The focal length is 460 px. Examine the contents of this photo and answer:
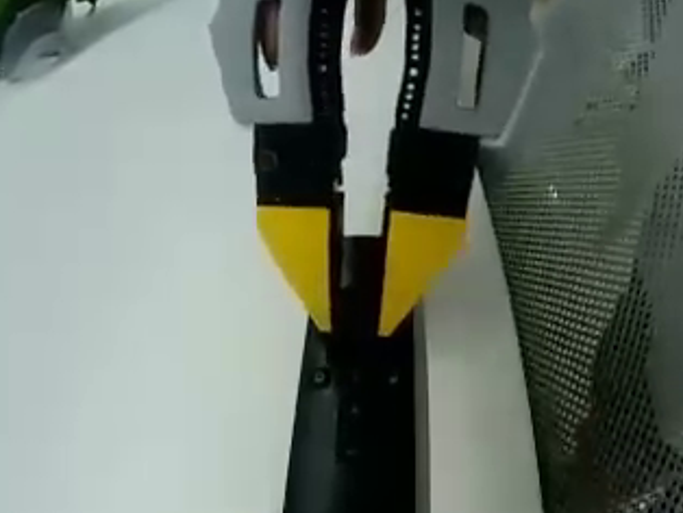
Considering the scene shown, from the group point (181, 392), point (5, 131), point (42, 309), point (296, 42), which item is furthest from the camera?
point (5, 131)

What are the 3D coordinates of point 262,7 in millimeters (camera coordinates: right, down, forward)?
(-21, -66, 108)

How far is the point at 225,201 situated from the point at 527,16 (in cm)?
17.4

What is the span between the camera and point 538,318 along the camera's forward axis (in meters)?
0.187

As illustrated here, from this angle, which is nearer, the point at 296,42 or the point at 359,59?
the point at 296,42

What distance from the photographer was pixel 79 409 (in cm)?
14.7

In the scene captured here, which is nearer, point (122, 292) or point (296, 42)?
point (296, 42)

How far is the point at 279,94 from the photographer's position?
0.384ft

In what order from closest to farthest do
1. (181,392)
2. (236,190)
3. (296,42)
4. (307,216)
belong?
1. (296,42)
2. (307,216)
3. (181,392)
4. (236,190)

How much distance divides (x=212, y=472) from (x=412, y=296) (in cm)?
8.6

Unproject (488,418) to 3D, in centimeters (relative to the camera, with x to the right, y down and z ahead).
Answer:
(5.0, 5.5, 14.5)

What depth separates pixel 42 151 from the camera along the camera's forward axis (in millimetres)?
293

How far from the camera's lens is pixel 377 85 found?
1.100 feet

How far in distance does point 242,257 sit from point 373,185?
0.080 meters

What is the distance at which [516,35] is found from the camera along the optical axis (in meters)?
0.102

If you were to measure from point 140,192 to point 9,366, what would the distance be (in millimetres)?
121

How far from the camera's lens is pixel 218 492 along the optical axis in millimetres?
128

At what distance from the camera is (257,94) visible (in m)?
0.117

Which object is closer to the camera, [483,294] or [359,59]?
[483,294]

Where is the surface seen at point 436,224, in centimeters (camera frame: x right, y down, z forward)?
(2.6, -0.9, 12.7)

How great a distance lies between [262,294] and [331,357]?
0.050m

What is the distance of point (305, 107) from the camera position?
0.118m

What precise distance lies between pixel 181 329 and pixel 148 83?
0.938 ft
